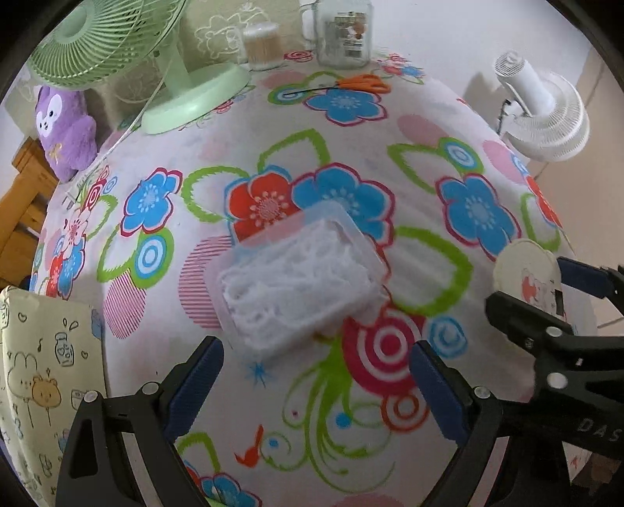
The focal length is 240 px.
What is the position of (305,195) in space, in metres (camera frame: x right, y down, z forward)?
(-0.006, -0.054, 0.164)

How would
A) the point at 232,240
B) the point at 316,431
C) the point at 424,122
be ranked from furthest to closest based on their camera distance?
the point at 424,122
the point at 232,240
the point at 316,431

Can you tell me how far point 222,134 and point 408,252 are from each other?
207mm

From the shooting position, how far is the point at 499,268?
0.105m

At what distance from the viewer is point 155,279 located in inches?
5.90

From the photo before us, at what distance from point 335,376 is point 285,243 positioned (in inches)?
3.15

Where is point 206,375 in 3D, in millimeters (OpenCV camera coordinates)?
(-48, 45, 91)

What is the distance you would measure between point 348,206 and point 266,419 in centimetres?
14.5

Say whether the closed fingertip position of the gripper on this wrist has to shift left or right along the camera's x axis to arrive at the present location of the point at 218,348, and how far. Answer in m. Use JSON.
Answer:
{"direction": "left", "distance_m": 0.046}

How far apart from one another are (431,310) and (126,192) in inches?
11.85

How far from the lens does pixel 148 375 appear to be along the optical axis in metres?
0.126

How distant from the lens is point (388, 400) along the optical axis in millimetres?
116

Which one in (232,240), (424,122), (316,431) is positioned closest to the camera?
(316,431)

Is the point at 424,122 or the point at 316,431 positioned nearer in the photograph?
the point at 316,431

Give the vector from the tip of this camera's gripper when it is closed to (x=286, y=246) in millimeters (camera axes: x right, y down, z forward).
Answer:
(-16, -49, 4)

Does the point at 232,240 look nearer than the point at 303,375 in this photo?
No

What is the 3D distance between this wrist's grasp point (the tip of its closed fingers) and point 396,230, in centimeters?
8.5

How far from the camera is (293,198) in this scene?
0.539ft

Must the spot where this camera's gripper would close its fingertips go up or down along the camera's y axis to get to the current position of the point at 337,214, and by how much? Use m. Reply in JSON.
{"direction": "up", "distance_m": 0.073}

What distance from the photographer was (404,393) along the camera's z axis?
11.6cm

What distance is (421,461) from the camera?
9.9cm

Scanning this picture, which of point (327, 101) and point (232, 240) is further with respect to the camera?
point (327, 101)

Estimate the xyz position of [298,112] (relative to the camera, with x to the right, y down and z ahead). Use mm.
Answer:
(-17, -163, 204)

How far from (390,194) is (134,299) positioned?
20.9 centimetres

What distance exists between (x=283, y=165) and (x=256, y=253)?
3.38 inches

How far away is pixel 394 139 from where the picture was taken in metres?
0.182

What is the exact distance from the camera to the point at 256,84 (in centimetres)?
24.0
